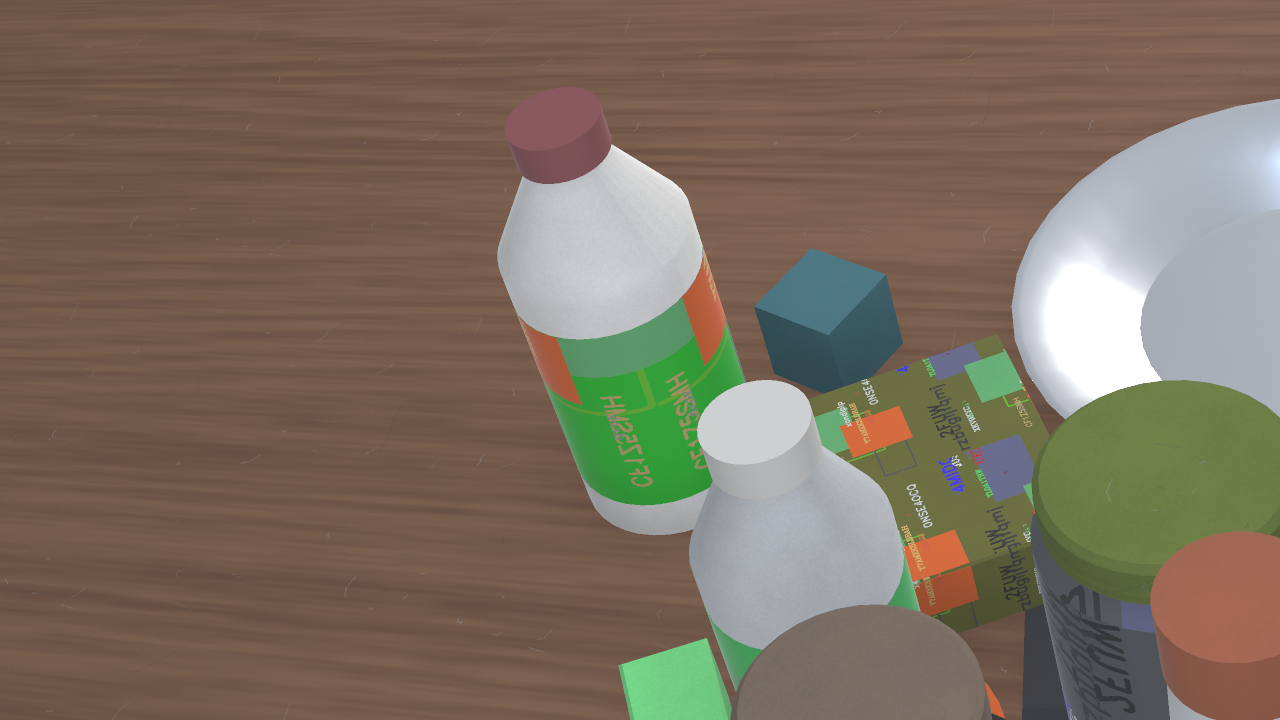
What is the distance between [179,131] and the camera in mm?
1041

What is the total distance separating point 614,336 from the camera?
0.729 meters

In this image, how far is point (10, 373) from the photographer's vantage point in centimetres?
94.6

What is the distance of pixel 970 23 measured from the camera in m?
0.950

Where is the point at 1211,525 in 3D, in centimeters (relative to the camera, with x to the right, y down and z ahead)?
(13.8, 4.0, 57.4)

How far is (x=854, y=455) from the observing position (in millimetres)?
750

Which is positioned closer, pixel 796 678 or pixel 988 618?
pixel 796 678

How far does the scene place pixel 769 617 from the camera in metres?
0.617

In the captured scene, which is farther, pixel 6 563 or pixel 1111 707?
pixel 6 563

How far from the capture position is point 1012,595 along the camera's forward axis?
2.355 ft

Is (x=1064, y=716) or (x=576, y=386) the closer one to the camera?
(x=1064, y=716)

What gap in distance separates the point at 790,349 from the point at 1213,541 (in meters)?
0.393

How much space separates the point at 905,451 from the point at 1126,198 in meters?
0.145

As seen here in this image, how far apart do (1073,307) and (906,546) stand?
12.6 centimetres

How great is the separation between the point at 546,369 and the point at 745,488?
0.539ft

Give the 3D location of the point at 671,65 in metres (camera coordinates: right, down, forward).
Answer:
(0.013, -0.122, 0.982)

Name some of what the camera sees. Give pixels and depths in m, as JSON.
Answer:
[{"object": "bottle", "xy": [785, 524], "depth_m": 0.609}]

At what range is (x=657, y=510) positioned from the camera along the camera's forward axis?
2.565ft
